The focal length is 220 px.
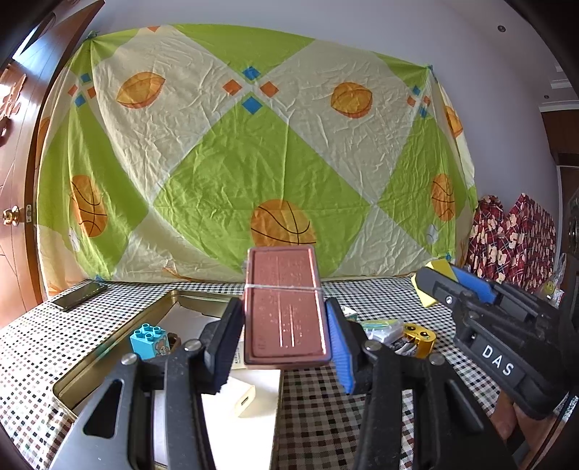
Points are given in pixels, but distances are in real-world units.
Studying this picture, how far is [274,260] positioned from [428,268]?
0.111m

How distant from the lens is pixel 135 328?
0.759 ft

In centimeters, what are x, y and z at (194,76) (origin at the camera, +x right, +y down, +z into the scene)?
(-21.8, -42.3, 39.2)

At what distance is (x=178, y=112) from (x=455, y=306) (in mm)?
582

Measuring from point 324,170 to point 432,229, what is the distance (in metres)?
0.412

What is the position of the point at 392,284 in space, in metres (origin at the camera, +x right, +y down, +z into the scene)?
(0.295, 0.101, 0.543)

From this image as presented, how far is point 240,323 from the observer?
10.5 centimetres

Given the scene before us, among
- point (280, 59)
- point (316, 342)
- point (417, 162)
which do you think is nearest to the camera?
point (316, 342)

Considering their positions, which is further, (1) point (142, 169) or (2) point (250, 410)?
(1) point (142, 169)

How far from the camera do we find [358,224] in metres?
0.541

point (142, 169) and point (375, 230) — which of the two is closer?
point (142, 169)

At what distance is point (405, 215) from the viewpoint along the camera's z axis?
1.854 ft

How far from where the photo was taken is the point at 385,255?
0.573 meters

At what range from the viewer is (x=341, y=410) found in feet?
0.567

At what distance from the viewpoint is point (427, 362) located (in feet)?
0.203

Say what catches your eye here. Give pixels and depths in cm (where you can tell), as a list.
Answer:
- blue toy brick (149, 340): 18.0 cm
- clear packet (384, 325)
- gold metal tray (109, 351): 17.3 cm
- dark phone (78, 295)
- patterned sheet (253, 163): 46.5 cm
- flat reddish-brown case (284, 304): 11.3 cm

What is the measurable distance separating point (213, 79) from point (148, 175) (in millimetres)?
282

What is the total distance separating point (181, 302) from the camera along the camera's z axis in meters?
0.349
